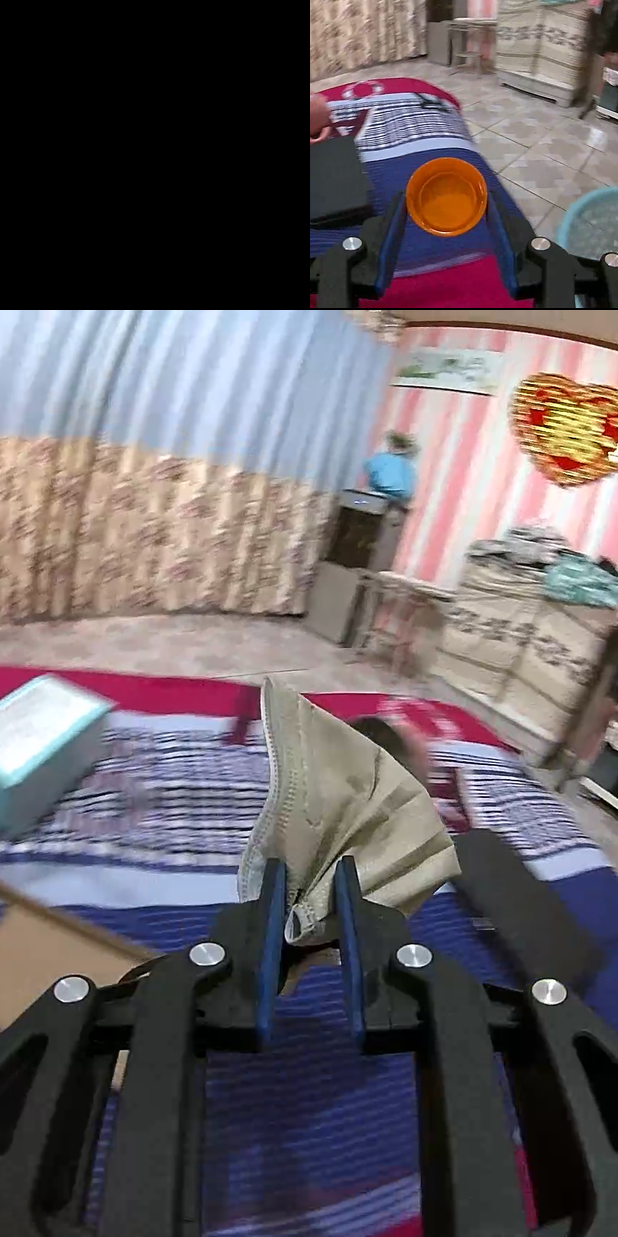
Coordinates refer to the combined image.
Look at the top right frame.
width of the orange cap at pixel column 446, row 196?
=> 0.038 meters
